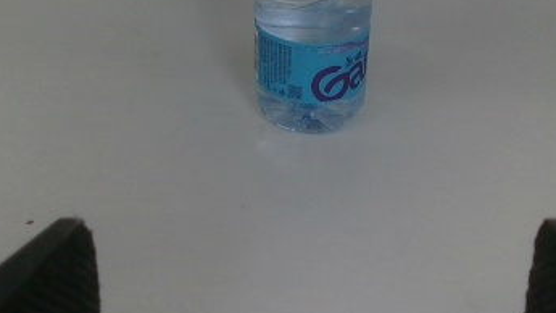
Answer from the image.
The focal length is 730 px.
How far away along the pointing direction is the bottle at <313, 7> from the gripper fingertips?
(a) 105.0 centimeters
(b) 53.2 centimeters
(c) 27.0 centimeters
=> c
